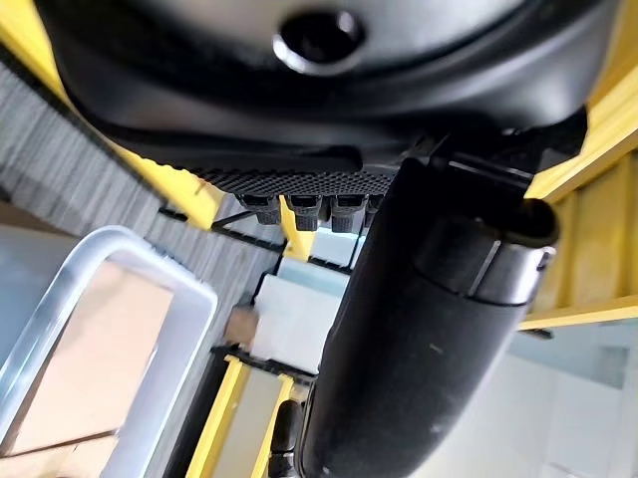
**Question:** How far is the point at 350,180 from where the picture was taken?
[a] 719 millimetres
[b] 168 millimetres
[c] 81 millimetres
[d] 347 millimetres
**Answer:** c

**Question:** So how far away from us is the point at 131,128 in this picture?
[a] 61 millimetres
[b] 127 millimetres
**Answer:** a

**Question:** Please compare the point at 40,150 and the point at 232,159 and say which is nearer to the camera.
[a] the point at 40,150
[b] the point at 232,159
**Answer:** b

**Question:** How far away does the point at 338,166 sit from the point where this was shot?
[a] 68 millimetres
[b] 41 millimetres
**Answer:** a

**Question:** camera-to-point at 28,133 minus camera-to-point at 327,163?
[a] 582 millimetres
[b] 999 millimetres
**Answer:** a

